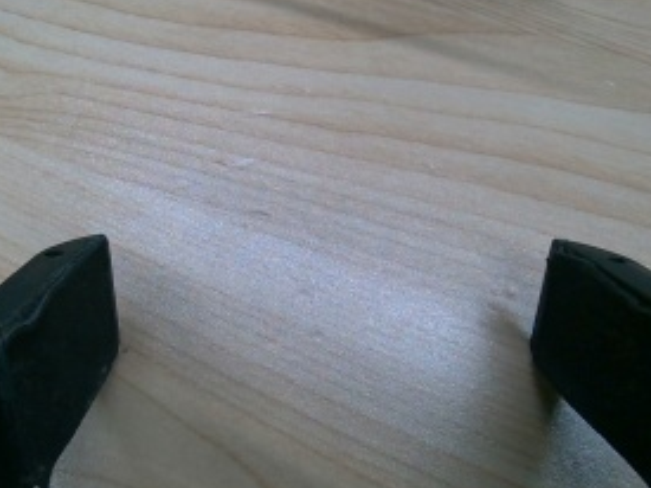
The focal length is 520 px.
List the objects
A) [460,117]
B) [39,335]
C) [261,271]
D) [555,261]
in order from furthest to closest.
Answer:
[460,117] → [261,271] → [555,261] → [39,335]

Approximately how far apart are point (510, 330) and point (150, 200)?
8.2cm

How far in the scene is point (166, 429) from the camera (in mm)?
93

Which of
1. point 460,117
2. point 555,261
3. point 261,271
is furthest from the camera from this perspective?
point 460,117

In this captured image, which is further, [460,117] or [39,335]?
[460,117]

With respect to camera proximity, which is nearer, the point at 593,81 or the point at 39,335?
the point at 39,335

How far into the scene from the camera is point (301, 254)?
111mm

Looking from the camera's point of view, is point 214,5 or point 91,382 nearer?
point 91,382

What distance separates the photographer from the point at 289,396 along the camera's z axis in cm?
9.7

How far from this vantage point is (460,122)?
5.13 inches

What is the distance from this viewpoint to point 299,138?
0.408 ft

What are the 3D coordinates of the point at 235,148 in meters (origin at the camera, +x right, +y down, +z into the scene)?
(-0.022, -0.023, 0.122)

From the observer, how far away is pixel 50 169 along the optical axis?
4.55 inches

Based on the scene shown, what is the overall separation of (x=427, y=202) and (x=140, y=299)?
0.07 m

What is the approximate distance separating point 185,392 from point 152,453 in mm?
12

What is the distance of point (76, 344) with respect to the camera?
0.242 feet

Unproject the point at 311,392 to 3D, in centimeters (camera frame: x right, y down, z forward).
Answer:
(-0.3, 2.8, 9.8)

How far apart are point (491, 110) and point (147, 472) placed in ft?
0.37

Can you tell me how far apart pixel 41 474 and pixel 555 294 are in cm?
8.2

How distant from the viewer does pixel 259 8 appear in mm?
144

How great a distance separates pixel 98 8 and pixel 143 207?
69mm

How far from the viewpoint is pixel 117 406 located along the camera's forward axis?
3.70 inches

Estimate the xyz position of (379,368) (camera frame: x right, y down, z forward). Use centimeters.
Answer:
(1.0, 2.4, 10.1)
